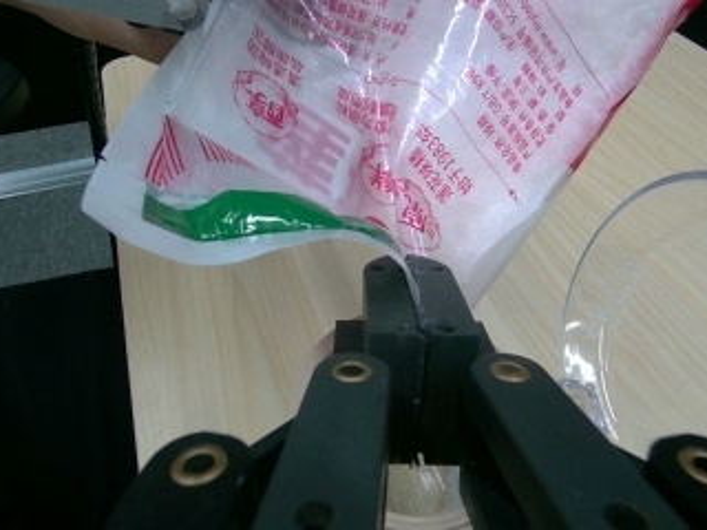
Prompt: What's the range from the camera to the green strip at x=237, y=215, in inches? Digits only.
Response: 4.6

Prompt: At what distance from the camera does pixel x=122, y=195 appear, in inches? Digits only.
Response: 5.2

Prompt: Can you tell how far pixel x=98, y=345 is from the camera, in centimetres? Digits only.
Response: 37.8

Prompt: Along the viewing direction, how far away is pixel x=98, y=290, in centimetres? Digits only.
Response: 41.5

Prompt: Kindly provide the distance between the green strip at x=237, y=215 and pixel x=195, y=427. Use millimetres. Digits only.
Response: 166

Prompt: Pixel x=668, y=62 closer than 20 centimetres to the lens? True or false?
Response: false

